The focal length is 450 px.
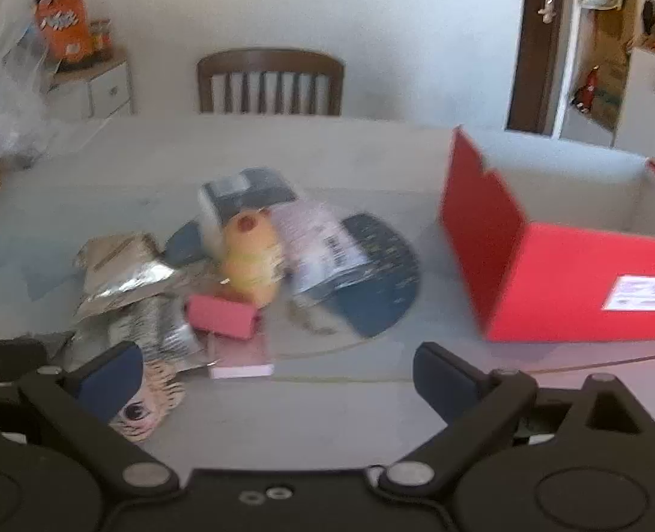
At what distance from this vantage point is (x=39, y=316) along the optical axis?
32.2 centimetres

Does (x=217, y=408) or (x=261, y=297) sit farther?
(x=261, y=297)

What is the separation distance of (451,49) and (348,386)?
1314mm

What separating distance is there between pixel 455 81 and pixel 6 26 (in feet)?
4.22

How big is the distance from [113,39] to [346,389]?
1410mm

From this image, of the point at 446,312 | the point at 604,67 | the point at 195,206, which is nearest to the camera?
the point at 446,312

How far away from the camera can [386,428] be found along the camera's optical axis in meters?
0.27

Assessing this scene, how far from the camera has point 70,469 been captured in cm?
5.2

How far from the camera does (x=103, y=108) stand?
3.639 ft

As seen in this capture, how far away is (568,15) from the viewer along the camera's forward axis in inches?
96.00

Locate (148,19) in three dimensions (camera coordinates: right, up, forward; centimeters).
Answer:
(-55.2, 78.0, 117.9)

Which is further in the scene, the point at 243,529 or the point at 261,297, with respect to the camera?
the point at 261,297

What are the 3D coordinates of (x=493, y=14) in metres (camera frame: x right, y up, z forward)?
(0.561, 0.797, 1.215)

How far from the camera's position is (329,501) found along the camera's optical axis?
0.178ft

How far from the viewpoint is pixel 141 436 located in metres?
0.24

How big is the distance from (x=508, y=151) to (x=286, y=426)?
369 millimetres

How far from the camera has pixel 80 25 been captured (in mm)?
994
